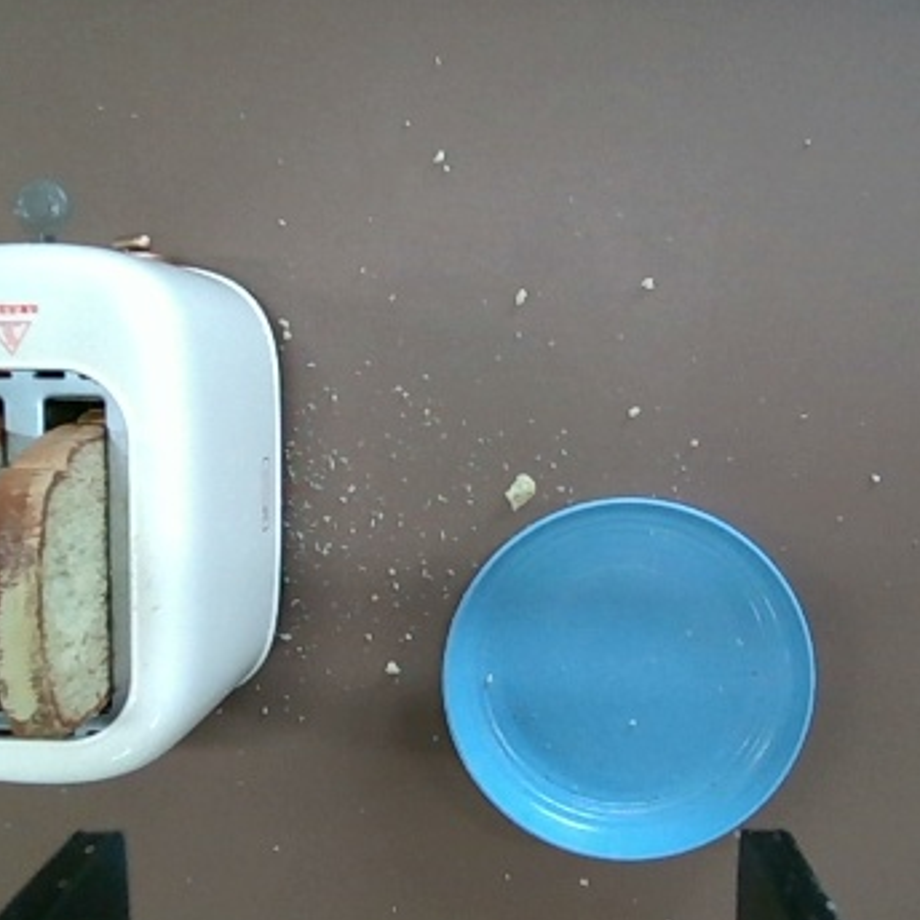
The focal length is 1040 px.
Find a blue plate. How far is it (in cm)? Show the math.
Position in the image: (632, 648)
Edge pixels: (500, 807), (759, 548)
Apparent size = sqrt((759 - 500)**2 + (807 - 548)**2) = 366 px
Actual size ~ 19.7 cm
Depth = focal length * actual size / apparent size = 1040 * 19.7 / 366 = 56.0 cm
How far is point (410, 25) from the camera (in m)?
0.546
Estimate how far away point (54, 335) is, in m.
0.405
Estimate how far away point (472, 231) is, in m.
0.555
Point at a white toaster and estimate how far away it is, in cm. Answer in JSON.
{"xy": [38, 335], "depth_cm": 40.5}
